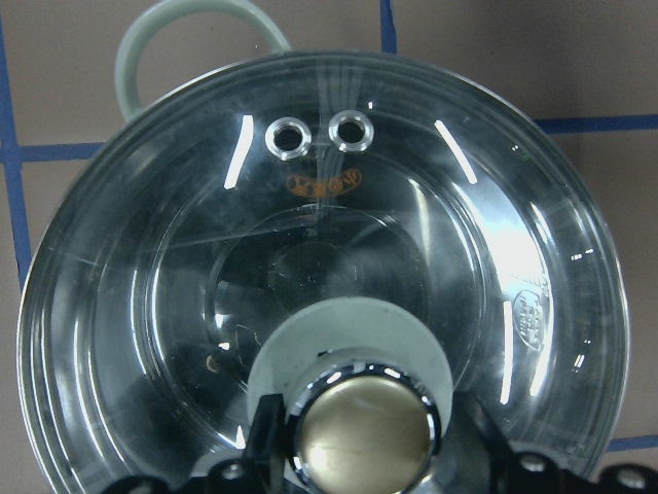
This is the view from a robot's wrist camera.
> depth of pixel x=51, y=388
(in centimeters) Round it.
Looks like 18 cm.
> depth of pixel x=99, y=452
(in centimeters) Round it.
Looks like 19 cm.
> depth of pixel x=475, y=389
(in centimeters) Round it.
Looks like 22 cm.
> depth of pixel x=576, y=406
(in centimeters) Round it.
Looks like 20 cm.
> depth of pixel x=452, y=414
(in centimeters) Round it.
Looks like 16 cm.
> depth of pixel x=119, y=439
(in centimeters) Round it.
Looks like 20 cm.
